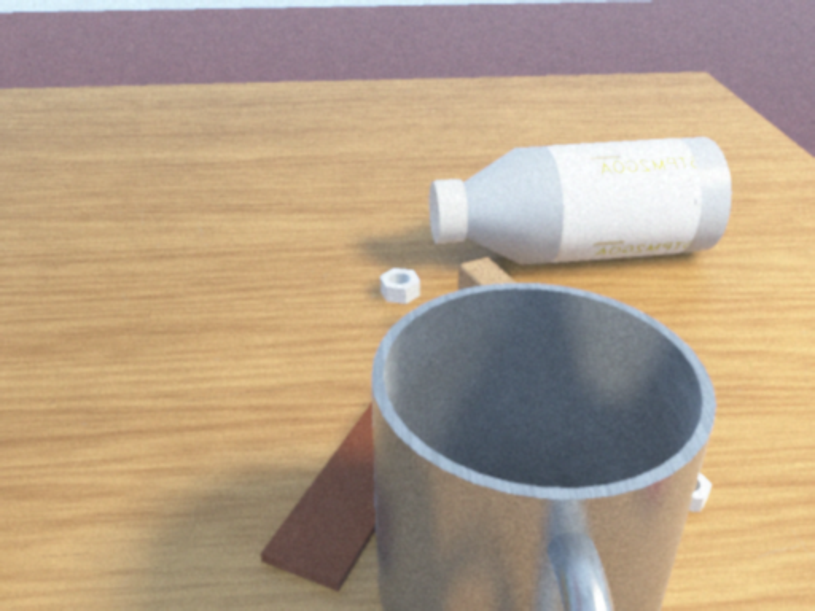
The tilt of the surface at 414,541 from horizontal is 90°.
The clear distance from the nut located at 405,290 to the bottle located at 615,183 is 1.9 cm.
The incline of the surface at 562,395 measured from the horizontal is 90°.
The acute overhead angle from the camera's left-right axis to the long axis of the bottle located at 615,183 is 8°.
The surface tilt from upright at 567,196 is 34°.
